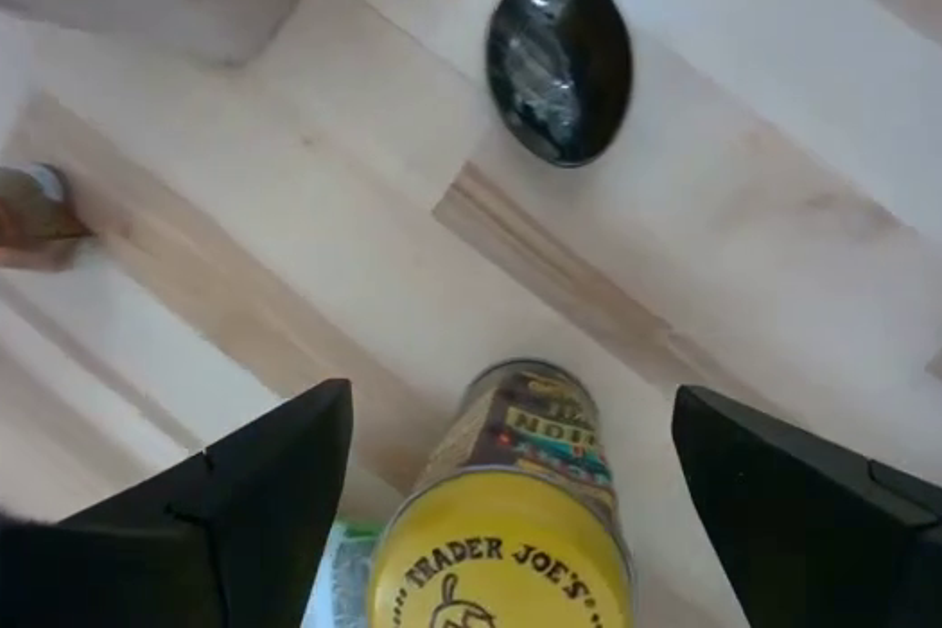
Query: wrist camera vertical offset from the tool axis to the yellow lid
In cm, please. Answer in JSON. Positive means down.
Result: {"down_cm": 2.0}
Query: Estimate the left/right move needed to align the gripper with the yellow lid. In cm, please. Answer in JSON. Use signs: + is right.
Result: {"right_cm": -0.4}
